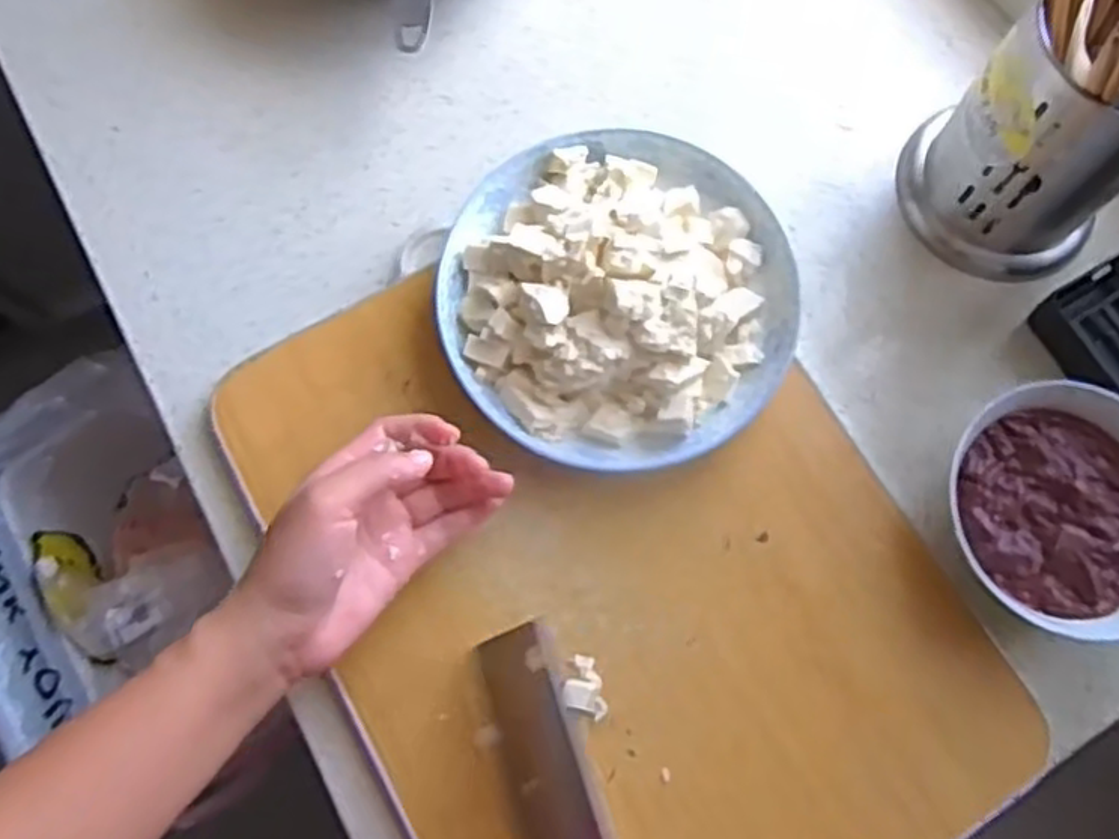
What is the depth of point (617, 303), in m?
0.48
